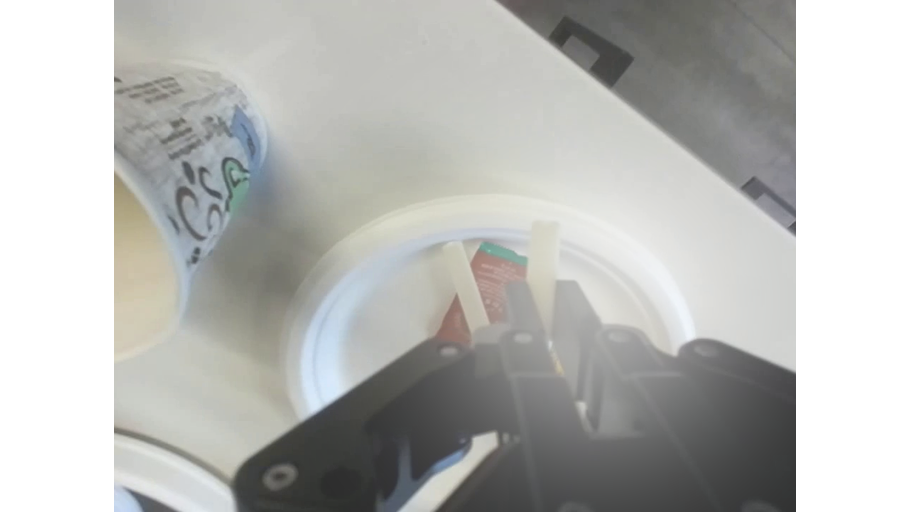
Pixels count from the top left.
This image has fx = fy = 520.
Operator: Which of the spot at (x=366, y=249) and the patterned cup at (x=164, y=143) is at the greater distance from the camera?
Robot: I think the spot at (x=366, y=249).
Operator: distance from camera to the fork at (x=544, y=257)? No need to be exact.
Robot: The camera is 0.18 m from the fork at (x=544, y=257).
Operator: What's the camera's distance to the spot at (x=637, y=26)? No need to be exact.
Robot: It's roughly 0.98 m from the lens.
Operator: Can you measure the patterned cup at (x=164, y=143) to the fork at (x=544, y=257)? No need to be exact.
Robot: About 0.12 m apart.
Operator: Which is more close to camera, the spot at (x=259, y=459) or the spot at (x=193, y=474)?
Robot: The spot at (x=259, y=459) is the nearer one.
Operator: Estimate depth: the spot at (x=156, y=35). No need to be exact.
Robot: Roughly 0.22 m.
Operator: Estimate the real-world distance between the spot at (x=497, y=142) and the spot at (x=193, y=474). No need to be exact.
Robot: Somewhere around 0.29 m.
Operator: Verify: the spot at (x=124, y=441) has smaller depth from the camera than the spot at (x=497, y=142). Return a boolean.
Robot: False
